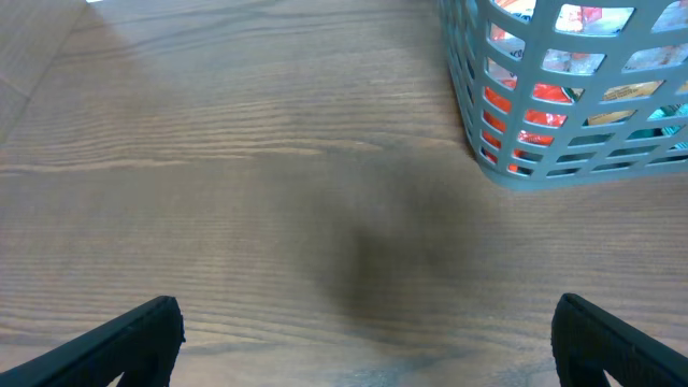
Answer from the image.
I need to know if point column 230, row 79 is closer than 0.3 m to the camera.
no
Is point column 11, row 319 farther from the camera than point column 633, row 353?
yes
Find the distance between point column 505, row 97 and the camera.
~0.195 m
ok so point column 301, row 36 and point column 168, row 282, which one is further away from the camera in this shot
point column 301, row 36
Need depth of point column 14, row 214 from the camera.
~0.404 m
